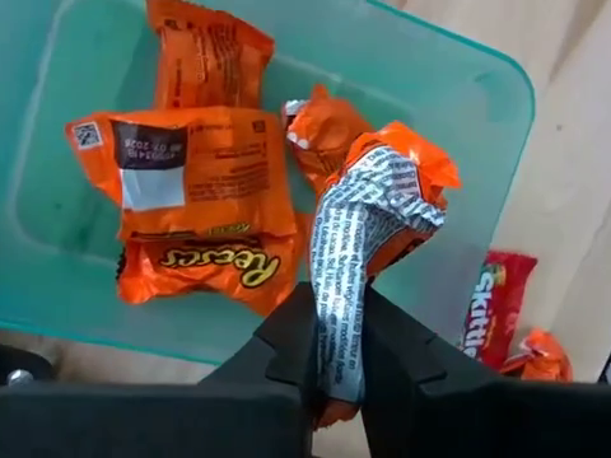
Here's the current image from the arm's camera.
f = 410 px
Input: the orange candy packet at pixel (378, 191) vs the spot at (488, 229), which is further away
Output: spot at (488, 229)
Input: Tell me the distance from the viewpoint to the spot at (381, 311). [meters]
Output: 0.085
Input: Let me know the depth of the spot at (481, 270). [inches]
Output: 8.8
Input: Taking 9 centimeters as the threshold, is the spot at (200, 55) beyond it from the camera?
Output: Yes
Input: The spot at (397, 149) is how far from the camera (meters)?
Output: 0.098
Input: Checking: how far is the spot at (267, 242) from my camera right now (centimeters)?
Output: 16.7
